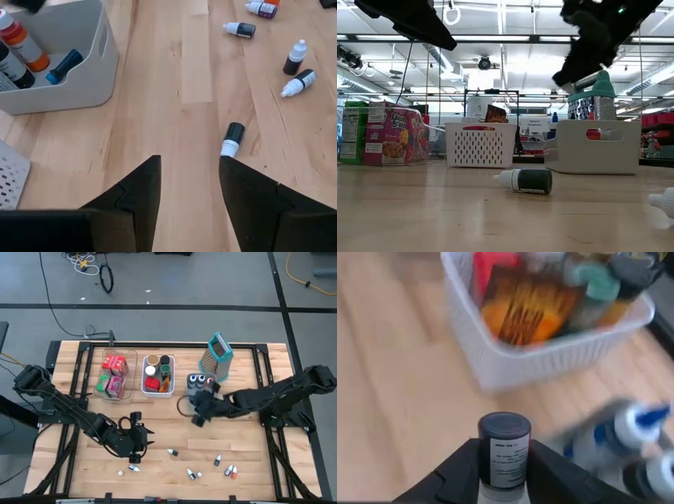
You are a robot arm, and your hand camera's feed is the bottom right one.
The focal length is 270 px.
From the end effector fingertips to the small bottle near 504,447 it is 0.02m.
